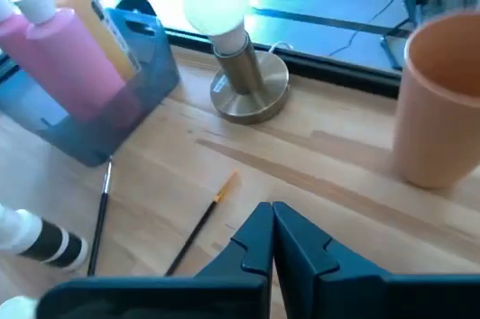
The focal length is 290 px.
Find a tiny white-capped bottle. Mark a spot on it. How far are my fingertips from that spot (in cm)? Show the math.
Where the fingertips would meet: at (277, 212), depth: about 10.9 cm
Tiny white-capped bottle: at (21, 234), depth: about 22.6 cm
Ahead = object depth - fingertip depth = 22.6 - 10.9 = 11.7 cm
Right of the fingertips: about -18.8 cm
Down from the fingertips: about 3.8 cm
Distance = sqrt(ahead^2 + right^2 + down^2) = sqrt(11.7^2 + (-18.8)^2 + 3.8^2) = 22.5 cm
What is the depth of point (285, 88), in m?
0.328
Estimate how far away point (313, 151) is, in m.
0.301
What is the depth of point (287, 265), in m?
0.081
